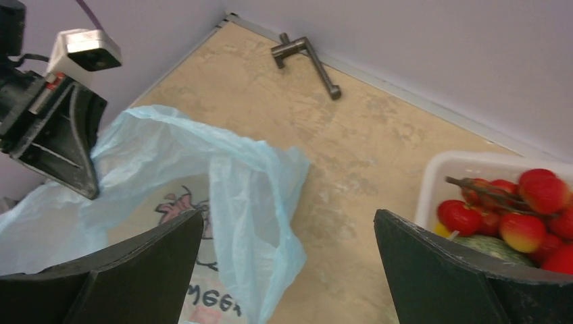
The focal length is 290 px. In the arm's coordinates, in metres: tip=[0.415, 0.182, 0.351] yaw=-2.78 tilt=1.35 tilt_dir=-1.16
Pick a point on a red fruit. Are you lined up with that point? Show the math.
Red fruit: pixel (521, 227)
Going straight down, the gripper lands at: (343, 296)
Error right in the picture ≈ 0.194 m
Error up in the picture ≈ 0.041 m
Picture right, in the arm's axes = (cos(yaw), sin(yaw)) = (cos(-2.78), sin(-2.78)) = (-0.935, -0.354)
Picture up, in the arm's axes = (-sin(yaw), cos(yaw)) = (0.354, -0.935)
Move = error right × picture right + error up × picture up = 0.194 × (-0.935, -0.354) + 0.041 × (0.354, -0.935) = (-0.167, -0.107) m
Target = tip + move = (0.415, 0.182) + (-0.167, -0.107) = (0.248, 0.075) m
Distance to move = √((-0.167)² + (-0.107)²) = 0.198 m
Lined up (within 0.02 m)? 0.198 ≥ 0.02, so no
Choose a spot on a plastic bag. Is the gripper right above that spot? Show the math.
Plastic bag: pixel (156, 148)
Going straight down, the gripper lands at: (343, 296)
Error right in the picture ≈ -0.169 m
Error up in the picture ≈ 0.124 m
Picture right, in the arm's axes = (cos(yaw), sin(yaw)) = (cos(-2.78), sin(-2.78)) = (-0.935, -0.354)
Picture up, in the arm's axes = (-sin(yaw), cos(yaw)) = (0.354, -0.935)
Move = error right × picture right + error up × picture up = -0.169 × (-0.935, -0.354) + 0.124 × (0.354, -0.935) = (0.202, -0.056) m
Target = tip + move = (0.415, 0.182) + (0.202, -0.056) = (0.617, 0.126) m
Distance to move = √(0.202² + (-0.056)²) = 0.210 m
Lined up (within 0.02 m)? 0.210 ≥ 0.02, so no
